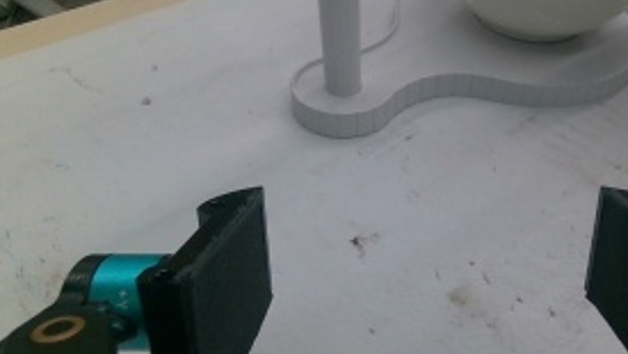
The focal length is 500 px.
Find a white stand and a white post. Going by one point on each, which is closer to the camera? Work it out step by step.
White stand: at (437, 58), depth: about 30.2 cm
White post: at (343, 53), depth: about 25.6 cm
Comparison: 25.6 < 30.2
Answer: white post
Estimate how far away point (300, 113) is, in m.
0.271
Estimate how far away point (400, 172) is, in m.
0.255
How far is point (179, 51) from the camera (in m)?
0.317
